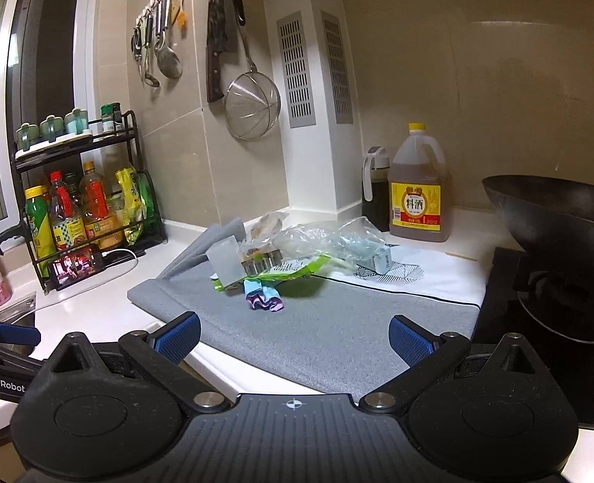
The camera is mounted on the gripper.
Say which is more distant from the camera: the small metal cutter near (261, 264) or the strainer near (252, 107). strainer
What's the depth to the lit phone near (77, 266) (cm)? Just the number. 62.5
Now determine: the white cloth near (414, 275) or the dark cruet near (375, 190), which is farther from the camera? dark cruet
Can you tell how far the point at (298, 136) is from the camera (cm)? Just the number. 69.2
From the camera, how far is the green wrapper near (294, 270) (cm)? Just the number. 44.1
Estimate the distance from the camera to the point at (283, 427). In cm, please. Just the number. 4.8
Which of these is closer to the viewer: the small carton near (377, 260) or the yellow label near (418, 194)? small carton
